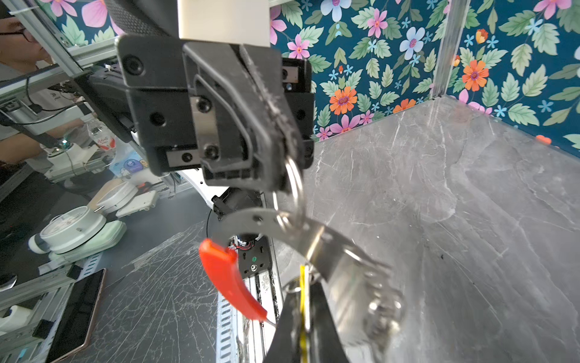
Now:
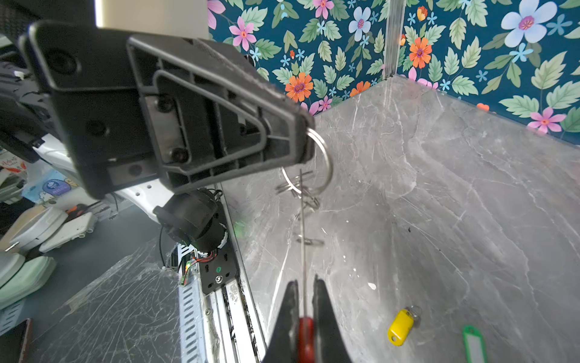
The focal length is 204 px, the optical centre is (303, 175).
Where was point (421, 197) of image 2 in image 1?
[459, 225]
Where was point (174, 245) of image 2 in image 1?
[217, 230]
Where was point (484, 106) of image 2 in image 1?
[544, 139]
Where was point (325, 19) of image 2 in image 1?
[377, 38]
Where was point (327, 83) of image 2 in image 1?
[371, 98]
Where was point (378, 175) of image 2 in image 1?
[414, 196]
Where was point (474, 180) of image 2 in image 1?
[522, 217]
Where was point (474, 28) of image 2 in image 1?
[541, 56]
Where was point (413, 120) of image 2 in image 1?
[459, 145]
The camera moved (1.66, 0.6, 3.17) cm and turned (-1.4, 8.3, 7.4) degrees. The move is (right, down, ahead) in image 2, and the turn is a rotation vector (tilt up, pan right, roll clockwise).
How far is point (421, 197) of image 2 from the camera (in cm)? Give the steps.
Same point in image 1: (459, 225)
Lens distortion: small
With the camera's turn undone = (459, 225) rotated by (1.4, -8.3, -7.4) degrees = (420, 199)
Parallax in y = 199 - 197 = 2 px, too small to triangulate
Depth by eye ≈ 42.4 cm
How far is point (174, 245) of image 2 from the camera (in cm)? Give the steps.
Same point in image 1: (217, 230)
Lens distortion: small
With the camera's turn undone = (217, 230) rotated by (1.4, -8.3, -7.4) degrees = (189, 242)
Parallax in x = 189 - 174 = 15 px
Pixels from centre = 189 - 303 = -114 px
Depth = (focal length × move right - pixels from centre × move ahead) / parallax = (204 × 1.66 - (-114) × 3.17) / 15 = (338.64 - (-361.38)) / 15 = 700.02 / 15 = 46.7 cm
